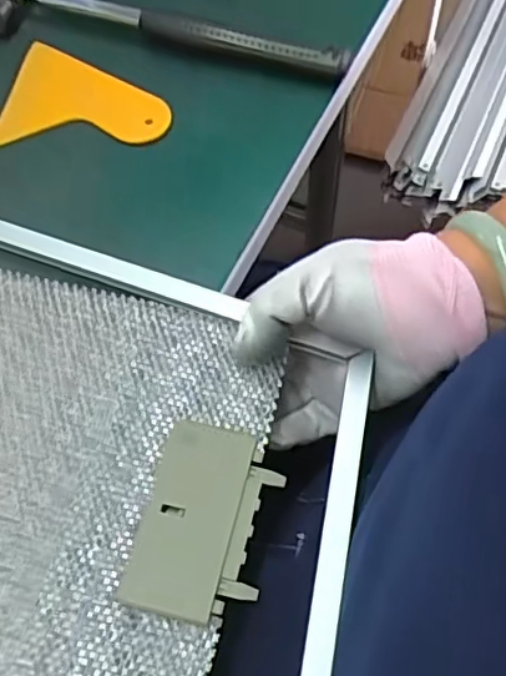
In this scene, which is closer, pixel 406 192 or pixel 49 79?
pixel 49 79

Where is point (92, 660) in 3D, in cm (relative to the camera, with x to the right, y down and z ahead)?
(-6.6, 13.3, 28.7)

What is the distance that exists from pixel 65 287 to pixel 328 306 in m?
0.140

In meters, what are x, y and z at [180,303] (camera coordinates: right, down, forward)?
(-0.037, -0.017, 0.357)

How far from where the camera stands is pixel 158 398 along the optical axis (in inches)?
13.54

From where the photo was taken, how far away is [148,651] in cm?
28.8

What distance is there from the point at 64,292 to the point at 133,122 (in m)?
0.124

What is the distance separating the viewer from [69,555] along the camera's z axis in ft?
1.011

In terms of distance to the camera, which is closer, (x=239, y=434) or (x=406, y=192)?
(x=239, y=434)

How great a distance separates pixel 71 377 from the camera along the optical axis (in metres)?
0.348

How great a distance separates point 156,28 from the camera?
1.484 feet

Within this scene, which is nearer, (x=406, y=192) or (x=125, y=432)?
(x=125, y=432)

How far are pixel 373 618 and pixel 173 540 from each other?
116mm

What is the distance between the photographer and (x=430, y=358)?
1.050 feet

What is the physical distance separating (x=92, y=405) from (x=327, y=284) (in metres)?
0.127

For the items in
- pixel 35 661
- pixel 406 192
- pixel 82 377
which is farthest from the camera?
pixel 406 192

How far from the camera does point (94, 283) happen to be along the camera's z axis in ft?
1.208

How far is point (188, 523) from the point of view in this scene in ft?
1.017

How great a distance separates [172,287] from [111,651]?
173 mm

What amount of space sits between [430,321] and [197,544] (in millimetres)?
143

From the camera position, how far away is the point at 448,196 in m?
0.580

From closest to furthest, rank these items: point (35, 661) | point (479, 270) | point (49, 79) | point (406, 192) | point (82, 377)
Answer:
point (35, 661), point (479, 270), point (82, 377), point (49, 79), point (406, 192)

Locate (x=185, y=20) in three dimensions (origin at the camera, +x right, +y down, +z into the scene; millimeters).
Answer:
(-41, -194, 444)
